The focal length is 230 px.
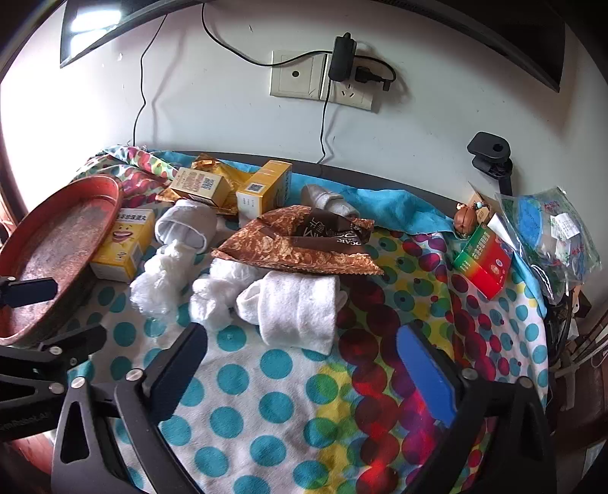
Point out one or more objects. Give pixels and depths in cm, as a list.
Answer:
- small figurine [465, 222]: 27.4 cm
- brown snack bag [300, 239]: 16.7 cm
- red-green box [485, 262]: 22.0 cm
- yellow medicine box [124, 243]: 18.3 cm

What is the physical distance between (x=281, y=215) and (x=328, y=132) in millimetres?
248

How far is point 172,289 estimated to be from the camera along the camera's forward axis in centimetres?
16.6

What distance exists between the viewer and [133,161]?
331 millimetres

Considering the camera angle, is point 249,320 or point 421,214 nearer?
point 249,320

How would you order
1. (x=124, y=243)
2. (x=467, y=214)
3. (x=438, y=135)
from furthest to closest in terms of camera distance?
(x=438, y=135) > (x=467, y=214) > (x=124, y=243)

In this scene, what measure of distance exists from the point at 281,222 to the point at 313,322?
0.086 metres

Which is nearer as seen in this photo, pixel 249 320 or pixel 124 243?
pixel 249 320

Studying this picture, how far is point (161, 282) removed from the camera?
156 mm

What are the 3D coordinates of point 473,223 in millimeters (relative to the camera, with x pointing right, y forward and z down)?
(246, 270, -49)

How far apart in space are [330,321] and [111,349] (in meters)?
0.185

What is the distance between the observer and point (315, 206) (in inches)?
9.95

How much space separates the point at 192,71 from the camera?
0.938ft

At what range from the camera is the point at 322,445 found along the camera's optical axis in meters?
0.120

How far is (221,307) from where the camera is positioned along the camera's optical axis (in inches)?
6.34

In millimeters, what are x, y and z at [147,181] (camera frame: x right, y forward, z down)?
(-249, 299, -120)

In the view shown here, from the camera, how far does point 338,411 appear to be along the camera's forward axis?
138 millimetres

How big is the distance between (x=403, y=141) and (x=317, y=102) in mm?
159
